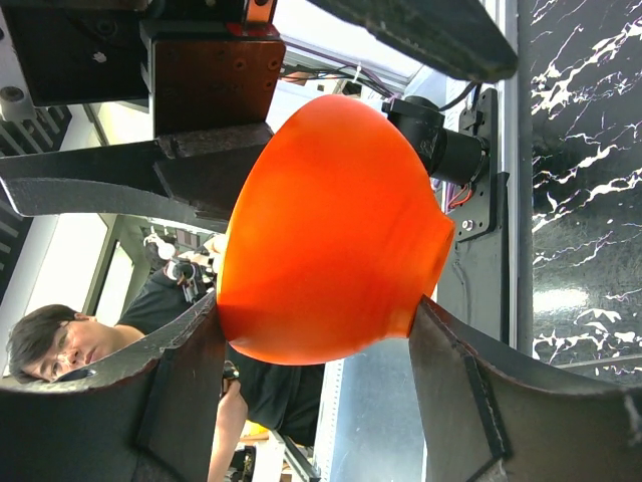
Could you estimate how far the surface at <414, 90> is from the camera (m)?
About 0.773m

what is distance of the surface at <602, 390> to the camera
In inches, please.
About 1.7in

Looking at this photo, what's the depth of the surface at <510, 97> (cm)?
About 47.5cm

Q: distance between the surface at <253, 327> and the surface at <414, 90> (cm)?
About 75.6cm

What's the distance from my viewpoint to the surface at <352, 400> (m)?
About 0.736m

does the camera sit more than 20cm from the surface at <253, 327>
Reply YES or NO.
NO

